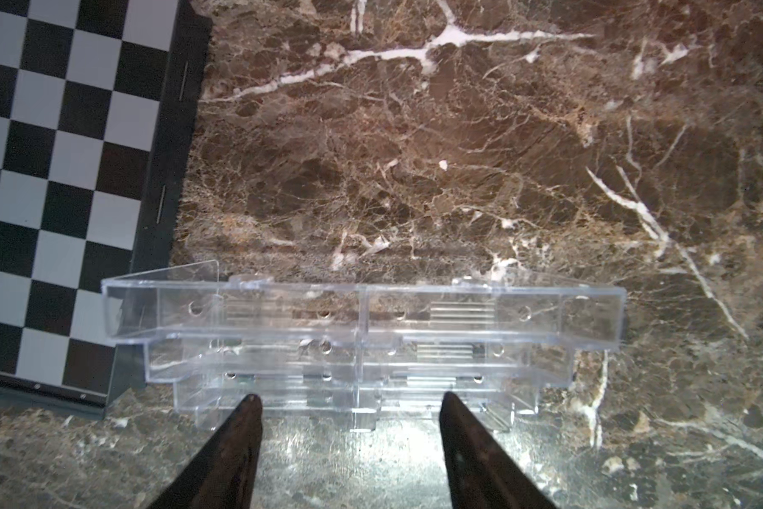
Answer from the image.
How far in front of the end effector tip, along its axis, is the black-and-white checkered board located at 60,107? 11.9cm.
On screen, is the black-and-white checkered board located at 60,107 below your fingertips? No.
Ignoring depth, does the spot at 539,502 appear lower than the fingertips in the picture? Yes.
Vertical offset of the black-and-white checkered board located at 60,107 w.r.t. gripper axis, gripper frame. 8.1cm up.
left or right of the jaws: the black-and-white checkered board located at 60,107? Left.
